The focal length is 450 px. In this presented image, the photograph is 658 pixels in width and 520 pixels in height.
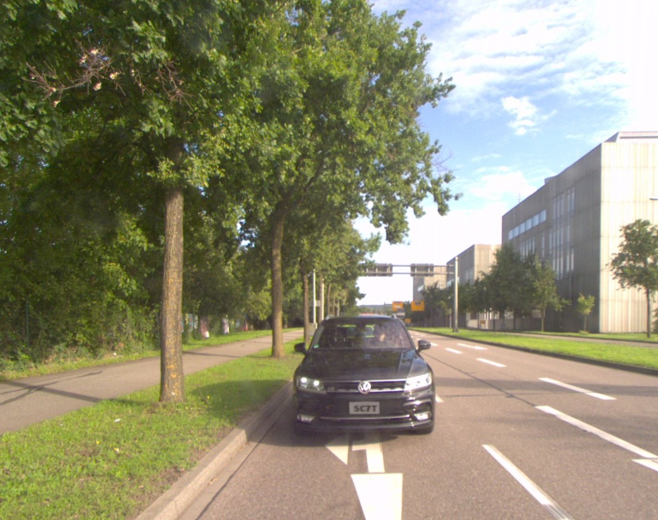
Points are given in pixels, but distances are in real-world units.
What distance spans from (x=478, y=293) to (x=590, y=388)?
222ft

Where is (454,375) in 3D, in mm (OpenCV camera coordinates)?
(3676, 3354, 12480)

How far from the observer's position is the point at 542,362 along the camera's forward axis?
50.8 ft

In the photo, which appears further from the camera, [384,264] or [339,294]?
[339,294]

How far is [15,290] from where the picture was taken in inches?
429

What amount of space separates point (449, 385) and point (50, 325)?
34.2 feet

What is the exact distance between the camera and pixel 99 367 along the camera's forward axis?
13.2 metres

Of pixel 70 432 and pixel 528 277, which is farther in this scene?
pixel 528 277

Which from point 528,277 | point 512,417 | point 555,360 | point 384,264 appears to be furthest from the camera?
point 528,277

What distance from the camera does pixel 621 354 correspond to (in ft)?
50.6

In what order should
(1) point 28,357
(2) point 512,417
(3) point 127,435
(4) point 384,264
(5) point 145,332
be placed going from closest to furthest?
1. (3) point 127,435
2. (2) point 512,417
3. (1) point 28,357
4. (5) point 145,332
5. (4) point 384,264

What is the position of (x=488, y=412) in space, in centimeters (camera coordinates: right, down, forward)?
(285, 270, 747)

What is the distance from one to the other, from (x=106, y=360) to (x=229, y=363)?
3.86 meters

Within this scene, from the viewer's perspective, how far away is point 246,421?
6.61 meters

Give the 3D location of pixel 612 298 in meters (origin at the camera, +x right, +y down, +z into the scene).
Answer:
(34.93, 4.69, 53.05)

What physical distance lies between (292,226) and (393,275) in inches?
932

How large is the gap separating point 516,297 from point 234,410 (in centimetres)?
6101

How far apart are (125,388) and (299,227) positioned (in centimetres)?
1047

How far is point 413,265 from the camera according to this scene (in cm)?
4166

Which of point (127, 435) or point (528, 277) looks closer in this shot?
point (127, 435)

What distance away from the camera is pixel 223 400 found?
28.1ft

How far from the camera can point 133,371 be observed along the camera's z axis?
42.9 ft

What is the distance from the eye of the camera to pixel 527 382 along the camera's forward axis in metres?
10.9
